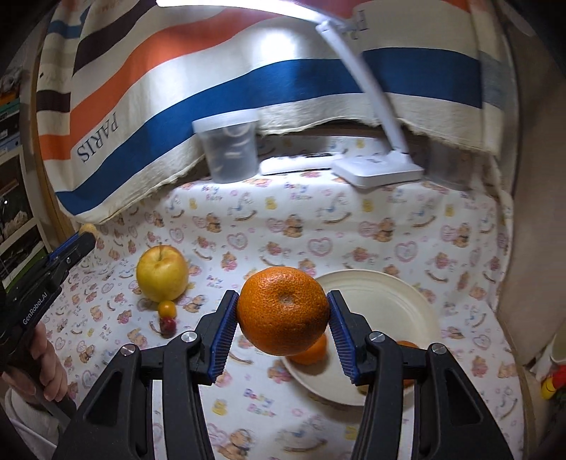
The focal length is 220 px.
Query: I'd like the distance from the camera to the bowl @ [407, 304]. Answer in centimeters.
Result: 24.8 centimeters
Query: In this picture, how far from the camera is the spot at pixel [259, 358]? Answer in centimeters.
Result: 22.1 centimeters
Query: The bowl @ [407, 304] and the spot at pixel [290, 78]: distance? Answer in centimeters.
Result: 34.6 centimeters
